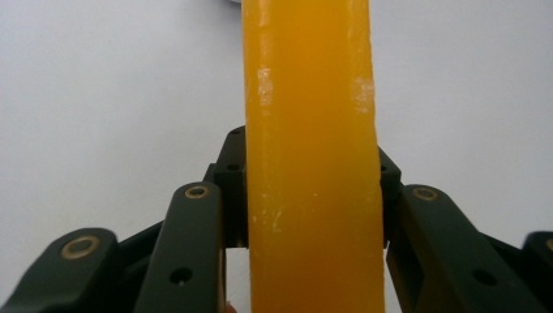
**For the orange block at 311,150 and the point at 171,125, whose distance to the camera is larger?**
The point at 171,125

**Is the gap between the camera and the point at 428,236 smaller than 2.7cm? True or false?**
False

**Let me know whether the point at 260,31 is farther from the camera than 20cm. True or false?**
False

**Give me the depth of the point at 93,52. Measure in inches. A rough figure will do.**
Around 9in

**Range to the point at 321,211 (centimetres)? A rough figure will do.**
Around 7cm

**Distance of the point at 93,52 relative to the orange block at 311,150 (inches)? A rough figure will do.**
Around 9in

